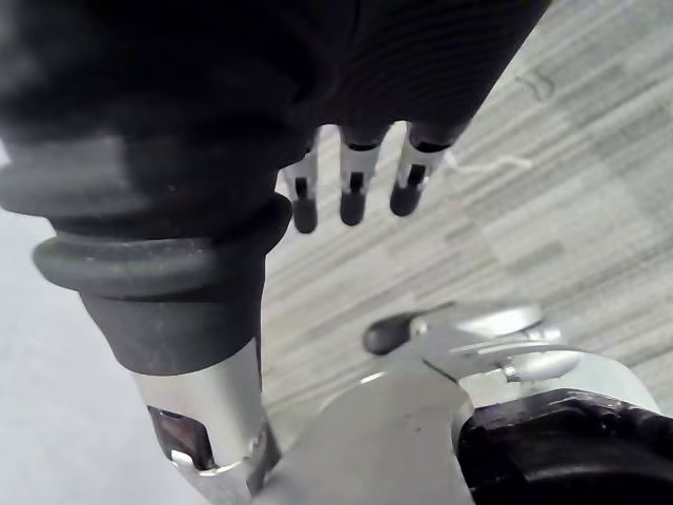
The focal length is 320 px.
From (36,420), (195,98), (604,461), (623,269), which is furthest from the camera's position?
(623,269)

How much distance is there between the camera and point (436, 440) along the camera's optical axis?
75 millimetres

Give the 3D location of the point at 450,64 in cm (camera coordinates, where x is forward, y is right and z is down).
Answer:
(6.6, 2.5, -4.2)

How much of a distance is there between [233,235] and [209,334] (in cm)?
2.1

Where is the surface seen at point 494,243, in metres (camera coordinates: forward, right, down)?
(0.543, 0.282, -0.037)

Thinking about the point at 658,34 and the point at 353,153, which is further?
the point at 658,34

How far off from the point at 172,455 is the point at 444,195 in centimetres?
58.2

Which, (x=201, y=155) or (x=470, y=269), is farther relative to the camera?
(x=470, y=269)

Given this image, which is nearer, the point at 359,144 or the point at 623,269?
the point at 359,144

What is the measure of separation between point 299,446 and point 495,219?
1.753ft

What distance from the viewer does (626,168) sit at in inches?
19.28

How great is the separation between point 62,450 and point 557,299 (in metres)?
0.699

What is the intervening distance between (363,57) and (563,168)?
60.3cm

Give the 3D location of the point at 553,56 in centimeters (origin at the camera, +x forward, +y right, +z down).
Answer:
(53.4, 37.8, -35.0)

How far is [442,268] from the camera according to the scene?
0.567m

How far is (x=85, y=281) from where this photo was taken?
0.052 meters

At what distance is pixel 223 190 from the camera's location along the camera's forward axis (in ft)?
0.162

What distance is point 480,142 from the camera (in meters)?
0.564

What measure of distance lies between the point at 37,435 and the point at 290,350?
1.301ft

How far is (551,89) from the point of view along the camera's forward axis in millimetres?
532

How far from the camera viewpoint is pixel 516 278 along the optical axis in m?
0.528

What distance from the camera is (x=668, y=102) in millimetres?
475

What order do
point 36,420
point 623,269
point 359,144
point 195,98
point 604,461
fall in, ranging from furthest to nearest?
point 623,269 > point 36,420 > point 359,144 > point 604,461 > point 195,98
